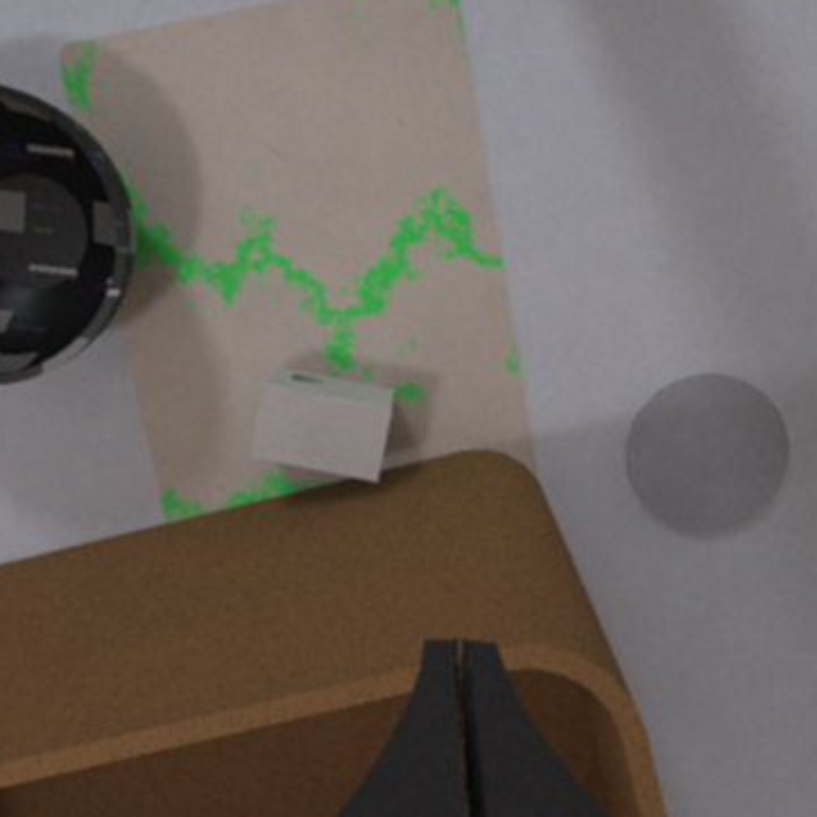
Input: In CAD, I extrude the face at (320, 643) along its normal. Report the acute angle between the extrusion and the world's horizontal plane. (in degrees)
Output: 0
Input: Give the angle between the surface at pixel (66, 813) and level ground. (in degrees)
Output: 0
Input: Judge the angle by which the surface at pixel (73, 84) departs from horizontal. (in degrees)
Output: 3
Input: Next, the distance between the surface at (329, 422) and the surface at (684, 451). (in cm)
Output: 19.2
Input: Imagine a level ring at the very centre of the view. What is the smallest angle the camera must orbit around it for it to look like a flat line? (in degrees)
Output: 77
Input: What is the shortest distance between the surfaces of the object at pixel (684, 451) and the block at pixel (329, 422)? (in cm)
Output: 12.7
